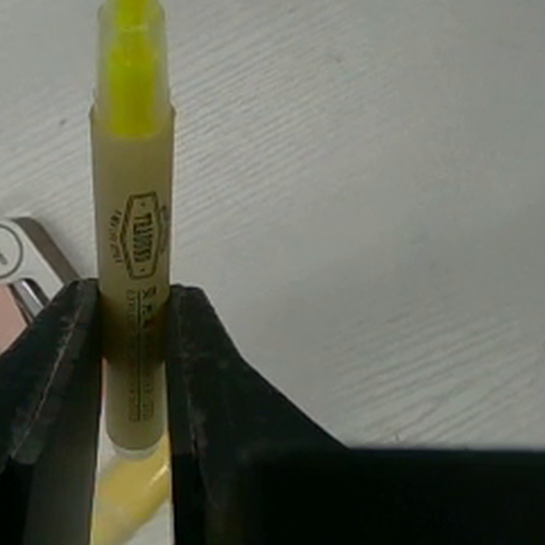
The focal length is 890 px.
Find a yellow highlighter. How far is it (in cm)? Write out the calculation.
Position in the image: (130, 120)
Edges: (93, 191), (170, 191)
Apparent span = 170 - 93 = 77 px
Actual span ≈ 1.0 cm
Distance from the camera = focal length · actual span / apparent span = 890 · 1.0 / 77 = 11.6 cm
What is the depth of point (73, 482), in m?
0.101
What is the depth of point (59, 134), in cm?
36.1
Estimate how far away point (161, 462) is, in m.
0.343
